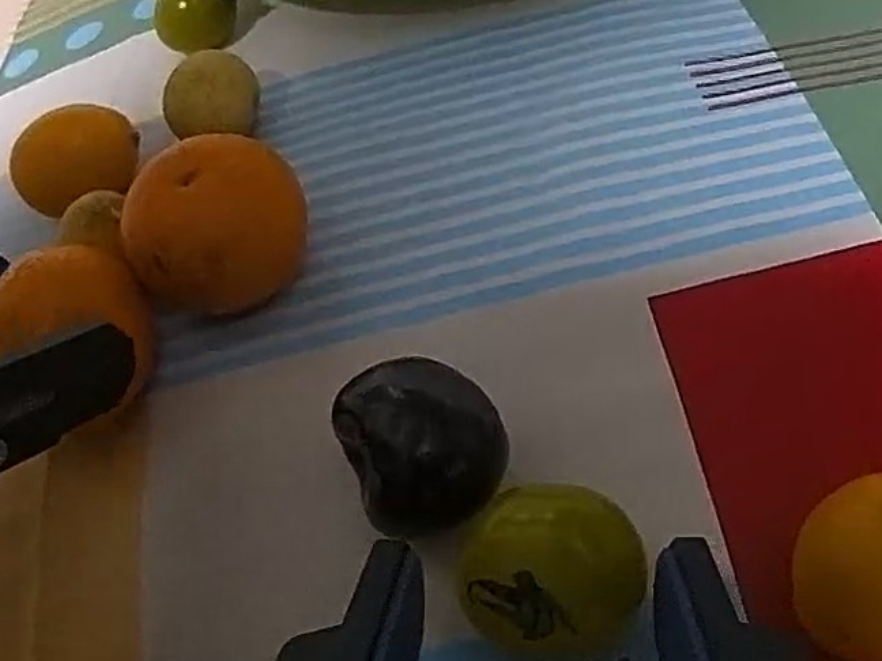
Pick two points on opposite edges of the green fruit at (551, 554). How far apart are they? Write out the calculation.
Physical size ≈ 2.6 cm
Endpoints: (551, 484), (551, 654)
Apparent size = 654 - 484 = 170 px
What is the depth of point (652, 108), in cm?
20.1
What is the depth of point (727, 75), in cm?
20.5
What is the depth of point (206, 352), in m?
0.179
